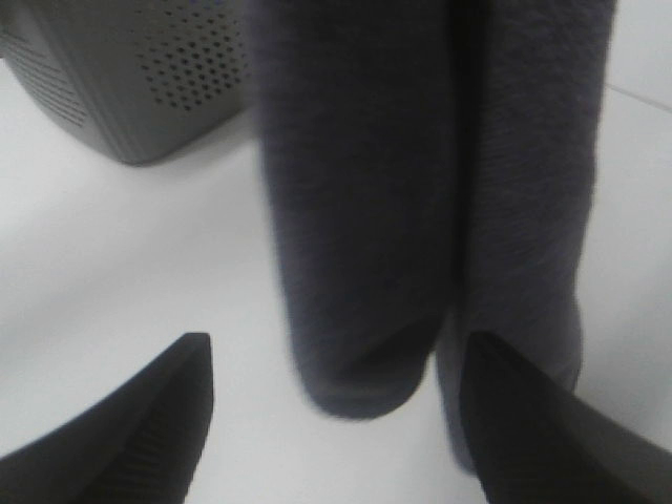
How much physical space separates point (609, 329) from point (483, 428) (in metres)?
0.227

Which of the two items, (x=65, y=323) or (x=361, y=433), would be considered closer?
(x=361, y=433)

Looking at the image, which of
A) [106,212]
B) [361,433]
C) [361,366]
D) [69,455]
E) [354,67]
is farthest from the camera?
[106,212]

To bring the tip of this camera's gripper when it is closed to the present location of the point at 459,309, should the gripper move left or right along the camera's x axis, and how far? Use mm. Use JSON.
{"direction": "right", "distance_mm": 29}

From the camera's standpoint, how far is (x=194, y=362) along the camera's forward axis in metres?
0.105

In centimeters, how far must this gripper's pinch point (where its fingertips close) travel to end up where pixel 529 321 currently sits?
4.6

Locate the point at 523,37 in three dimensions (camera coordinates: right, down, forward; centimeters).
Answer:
(3.4, -3.6, 9.6)

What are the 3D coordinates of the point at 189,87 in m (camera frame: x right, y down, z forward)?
(-0.100, -0.099, 0.359)

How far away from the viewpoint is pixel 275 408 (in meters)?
0.284

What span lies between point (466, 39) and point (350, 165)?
0.105 ft

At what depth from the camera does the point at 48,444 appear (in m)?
0.073

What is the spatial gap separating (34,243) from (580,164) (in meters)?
0.352

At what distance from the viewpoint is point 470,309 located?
0.396ft

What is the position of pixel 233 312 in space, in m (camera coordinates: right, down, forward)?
(-0.062, 0.047, 0.317)

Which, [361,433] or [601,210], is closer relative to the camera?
[361,433]

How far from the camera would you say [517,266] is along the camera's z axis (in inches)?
4.57

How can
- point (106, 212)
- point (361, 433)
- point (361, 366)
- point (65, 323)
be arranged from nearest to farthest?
point (361, 366)
point (361, 433)
point (65, 323)
point (106, 212)

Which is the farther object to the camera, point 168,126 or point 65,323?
point 168,126

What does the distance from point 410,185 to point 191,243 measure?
0.268m

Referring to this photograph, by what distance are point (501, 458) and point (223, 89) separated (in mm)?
335

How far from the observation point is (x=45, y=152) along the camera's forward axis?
0.399 metres

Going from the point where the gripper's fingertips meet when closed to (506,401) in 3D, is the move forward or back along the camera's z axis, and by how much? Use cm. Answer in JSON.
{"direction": "back", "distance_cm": 2.5}

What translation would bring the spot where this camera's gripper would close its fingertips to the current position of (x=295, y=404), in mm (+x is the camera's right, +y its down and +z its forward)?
(-22, 61, 164)

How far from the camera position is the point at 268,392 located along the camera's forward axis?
289mm

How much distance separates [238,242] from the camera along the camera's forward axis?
0.345 meters

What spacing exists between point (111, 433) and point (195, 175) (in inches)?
12.42

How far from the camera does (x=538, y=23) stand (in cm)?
9.6
